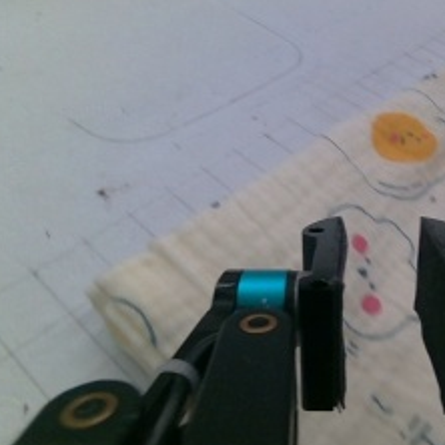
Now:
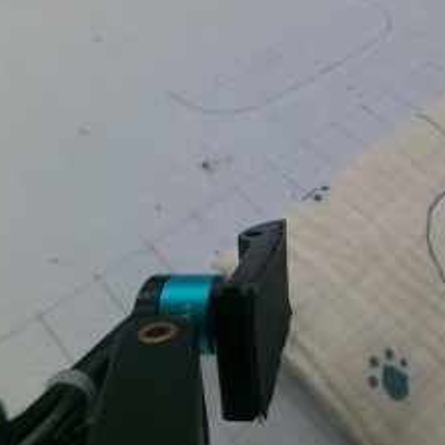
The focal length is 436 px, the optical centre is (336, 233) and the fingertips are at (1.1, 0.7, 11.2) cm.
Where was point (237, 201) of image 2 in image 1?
[131, 227]
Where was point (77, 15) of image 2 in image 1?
out of view
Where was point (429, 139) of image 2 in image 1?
[328, 155]
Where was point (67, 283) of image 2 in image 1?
out of view
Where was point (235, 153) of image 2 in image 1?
[134, 180]
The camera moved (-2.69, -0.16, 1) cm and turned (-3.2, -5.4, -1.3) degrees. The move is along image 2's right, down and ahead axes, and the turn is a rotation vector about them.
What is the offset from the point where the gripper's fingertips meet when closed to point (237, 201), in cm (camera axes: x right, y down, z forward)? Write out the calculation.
In image 1: (131, 227)
Lens distortion: small
With the camera's turn undone = (131, 227) rotated by (3.2, 5.4, 1.3) degrees = (179, 199)
Parallax in x = 179 − 237 = -58 px
Pixels from centre = 179 − 336 = -157 px
Depth = (focal length × move right − pixels from centre × move ahead) / parallax = (436 × (-2.69) − (-157) × 1) / (-58) = (-1172.84 − (-157)) / (-58) = -1015.84 / (-58) = 17.5 cm
Right of the camera = (x − centre x) × depth / focal length = (237 − 336) × 17.5 / 436 = -4.0 cm
Down from the camera = (y − centre y) × depth / focal length = (201 − 233) × 17.5 / 436 = -1.3 cm
From the fingertips = (right, down, depth) − fingertips = (-4.0, -1.3, 17.5) − (1.1, 0.7, 11.2) = (-5.1, -2.0, 6.3) cm
Between the fingers? no
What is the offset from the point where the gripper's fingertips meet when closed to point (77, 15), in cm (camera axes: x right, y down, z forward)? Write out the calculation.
In image 1: out of view, so can't triangulate
Depth ≈ 23.8 cm
Right of the camera ≈ -14.4 cm
Down from the camera ≈ -12.1 cm
From the fingertips = (right, down, depth) − fingertips = (-14.4, -12.1, 23.8) − (1.1, 0.7, 11.2) = (-15.5, -12.8, 12.6) cm
Between the fingers? no
